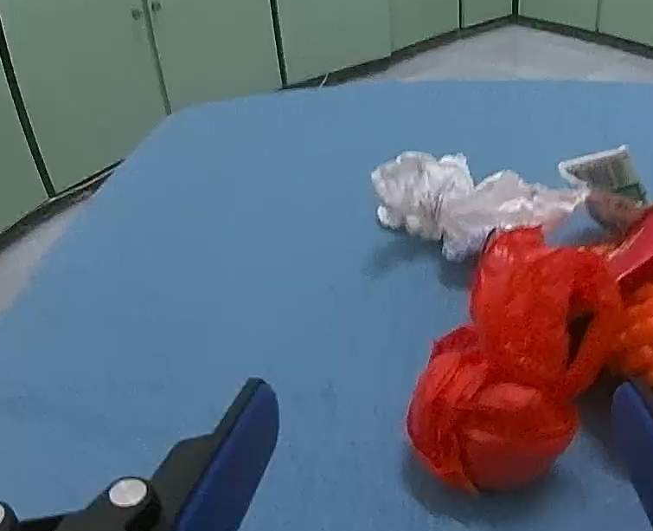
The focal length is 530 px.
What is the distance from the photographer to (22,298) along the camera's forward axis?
0.305 metres

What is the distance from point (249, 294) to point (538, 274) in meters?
0.164

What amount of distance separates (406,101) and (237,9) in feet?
4.443

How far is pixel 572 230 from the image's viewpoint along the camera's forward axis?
10.33 inches

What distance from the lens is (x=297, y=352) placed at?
0.235m

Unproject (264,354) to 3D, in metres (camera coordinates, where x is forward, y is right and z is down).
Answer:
(0.237, -0.029, 0.040)

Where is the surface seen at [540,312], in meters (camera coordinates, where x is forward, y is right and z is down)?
(0.138, 0.059, 0.013)

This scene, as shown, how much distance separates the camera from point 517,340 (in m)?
0.142

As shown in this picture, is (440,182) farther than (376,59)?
No

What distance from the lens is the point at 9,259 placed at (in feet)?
4.449

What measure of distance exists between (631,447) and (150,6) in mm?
1620

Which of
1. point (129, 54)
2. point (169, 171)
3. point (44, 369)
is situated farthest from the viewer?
point (129, 54)

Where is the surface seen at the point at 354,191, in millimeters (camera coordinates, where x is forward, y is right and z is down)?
(331, 17, -46)

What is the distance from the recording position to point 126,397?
229mm

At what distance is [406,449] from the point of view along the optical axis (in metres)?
0.187

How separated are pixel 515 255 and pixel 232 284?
6.63 inches

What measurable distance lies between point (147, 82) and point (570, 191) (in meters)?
1.516

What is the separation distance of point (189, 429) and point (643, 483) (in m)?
0.175

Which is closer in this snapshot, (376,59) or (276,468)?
(276,468)

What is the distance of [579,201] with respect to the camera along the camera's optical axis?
0.216m

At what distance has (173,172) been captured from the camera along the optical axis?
0.395 meters

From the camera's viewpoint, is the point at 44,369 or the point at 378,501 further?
the point at 44,369

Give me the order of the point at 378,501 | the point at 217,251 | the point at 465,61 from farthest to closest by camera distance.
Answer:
the point at 465,61
the point at 217,251
the point at 378,501
